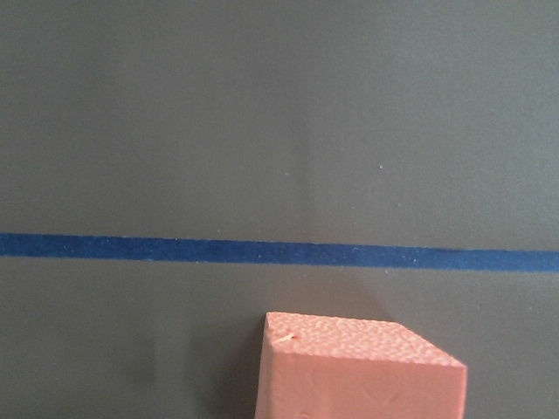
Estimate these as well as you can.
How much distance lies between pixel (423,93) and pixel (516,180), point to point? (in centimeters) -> That's roughly 5.9 cm.
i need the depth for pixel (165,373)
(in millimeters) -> It's 173 mm away.
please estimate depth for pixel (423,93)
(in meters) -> Depth: 0.187 m.
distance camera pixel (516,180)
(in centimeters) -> Somewhere near 18.7 cm.
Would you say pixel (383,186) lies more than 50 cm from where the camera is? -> No
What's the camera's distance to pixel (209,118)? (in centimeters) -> Estimated at 18.1 cm.
